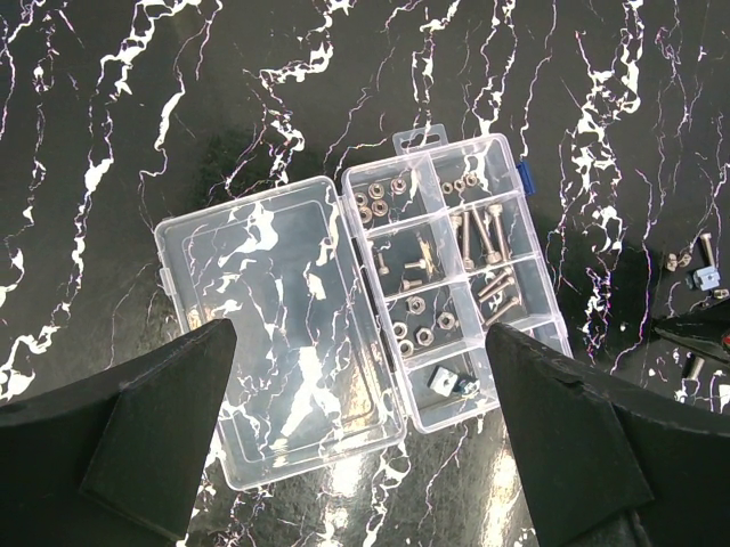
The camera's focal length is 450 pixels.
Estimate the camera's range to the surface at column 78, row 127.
32.4 centimetres or so.

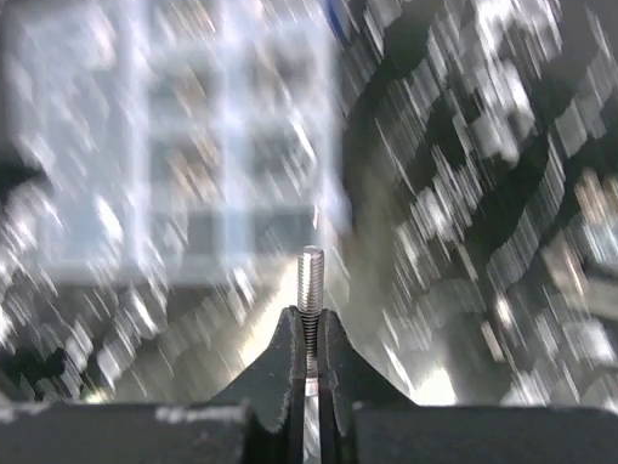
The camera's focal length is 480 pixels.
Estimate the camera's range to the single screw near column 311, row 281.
13.1 centimetres or so.

